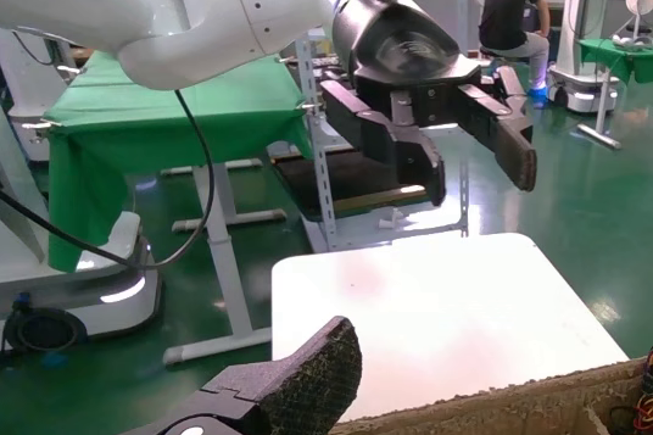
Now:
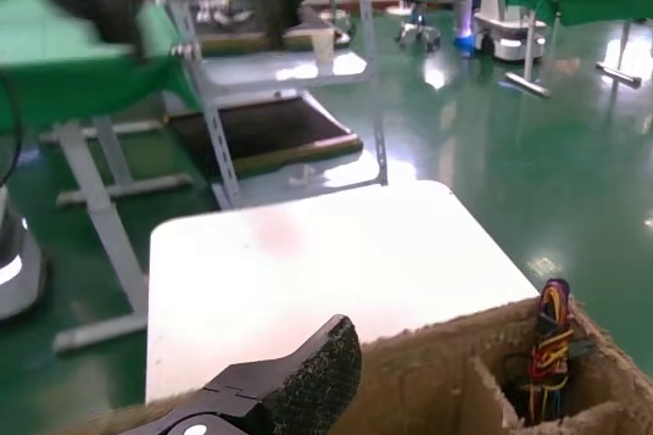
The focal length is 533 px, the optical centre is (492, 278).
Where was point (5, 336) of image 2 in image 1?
[123, 347]
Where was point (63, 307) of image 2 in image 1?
[173, 324]
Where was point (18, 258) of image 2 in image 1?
[142, 277]
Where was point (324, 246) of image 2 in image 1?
[422, 289]
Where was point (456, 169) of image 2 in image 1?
[524, 215]
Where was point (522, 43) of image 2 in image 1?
[595, 96]
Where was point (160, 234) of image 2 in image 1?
[279, 270]
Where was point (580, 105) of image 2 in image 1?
[649, 157]
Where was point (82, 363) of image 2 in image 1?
[185, 376]
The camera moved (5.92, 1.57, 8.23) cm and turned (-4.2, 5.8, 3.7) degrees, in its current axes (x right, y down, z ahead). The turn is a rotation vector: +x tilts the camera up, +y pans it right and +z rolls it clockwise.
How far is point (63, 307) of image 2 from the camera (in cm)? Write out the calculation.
Match in image 1: (173, 324)
Lens distortion: small
Without the rotation = (173, 324) rotated by (4.2, -5.8, -3.7) degrees = (99, 310)
Disparity in x = 99 − 63 = 36 px
Pixels from centre = 99 − 492 = -393 px
Depth = (focal length × move right − pixels from centre × move ahead) / disparity = (533 × 5.92 − (-393) × 8.23) / 36 = (3155.36 − (-3234.39)) / 36 = 6389.75 / 36 = 177.5 cm
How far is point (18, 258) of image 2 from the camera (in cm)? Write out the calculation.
Match in image 1: (142, 277)
Lens distortion: small
Without the rotation = (142, 277) rotated by (4.2, -5.8, -3.7) degrees = (58, 262)
Disparity in x = 58 − 18 = 40 px
Pixels from centre = 58 − 492 = -434 px
Depth = (focal length × move right − pixels from centre × move ahead) / disparity = (533 × 5.92 − (-434) × 8.23) / 40 = (3155.36 − (-3571.82)) / 40 = 6727.18 / 40 = 168.2 cm
